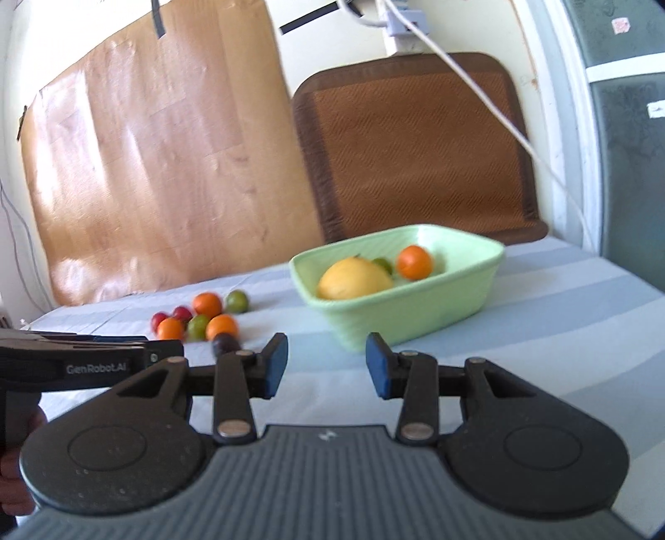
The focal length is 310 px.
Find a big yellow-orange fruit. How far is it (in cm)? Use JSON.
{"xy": [349, 278], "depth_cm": 23.6}
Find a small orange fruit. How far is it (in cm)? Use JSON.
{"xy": [414, 265], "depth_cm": 30.6}
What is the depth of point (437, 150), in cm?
44.2
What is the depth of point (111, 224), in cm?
55.0
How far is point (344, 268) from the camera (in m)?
0.243
